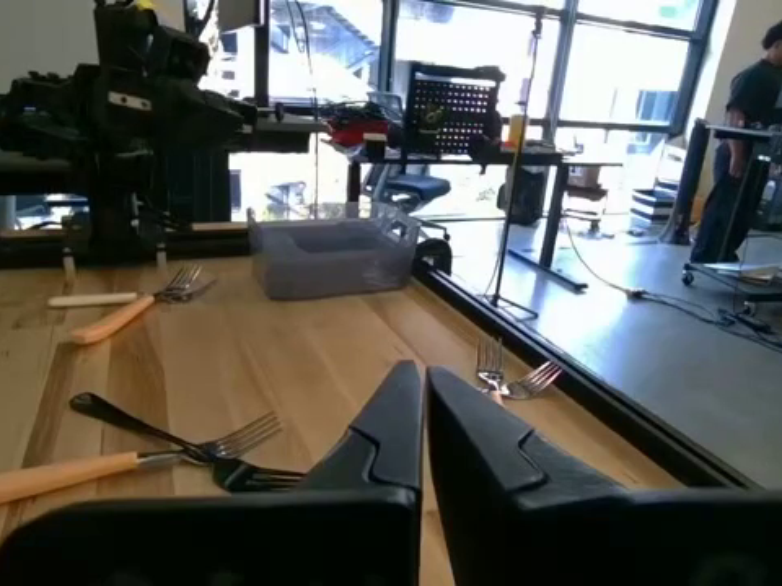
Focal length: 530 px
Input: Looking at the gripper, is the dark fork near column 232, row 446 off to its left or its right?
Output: Left
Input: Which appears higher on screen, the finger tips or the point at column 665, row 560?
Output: The finger tips
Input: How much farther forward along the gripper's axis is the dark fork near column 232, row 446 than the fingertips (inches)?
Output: Around 8.1 inches
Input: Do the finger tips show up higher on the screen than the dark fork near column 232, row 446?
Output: Yes
